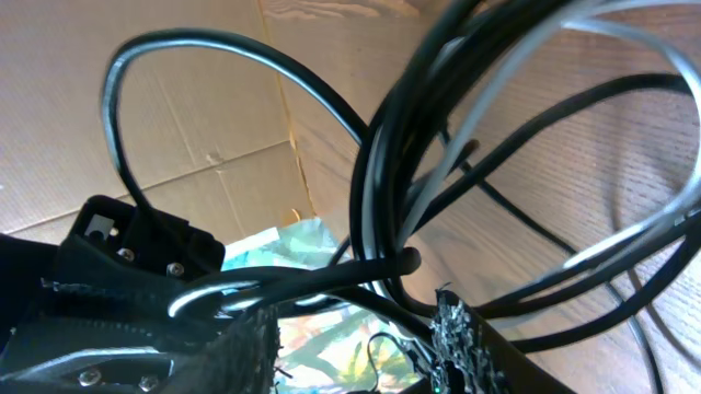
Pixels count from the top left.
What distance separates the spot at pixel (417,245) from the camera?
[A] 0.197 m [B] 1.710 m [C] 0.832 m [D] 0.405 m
D

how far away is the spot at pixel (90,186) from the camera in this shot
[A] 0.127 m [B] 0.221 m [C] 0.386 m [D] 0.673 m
D

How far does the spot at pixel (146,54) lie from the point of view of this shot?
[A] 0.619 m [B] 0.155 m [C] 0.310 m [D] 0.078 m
A

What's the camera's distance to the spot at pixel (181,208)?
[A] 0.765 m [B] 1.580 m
A

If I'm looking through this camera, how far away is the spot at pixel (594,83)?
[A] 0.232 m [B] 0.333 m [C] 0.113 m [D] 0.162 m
D

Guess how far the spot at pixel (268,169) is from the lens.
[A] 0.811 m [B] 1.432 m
A

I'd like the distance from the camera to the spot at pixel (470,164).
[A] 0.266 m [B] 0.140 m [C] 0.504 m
A

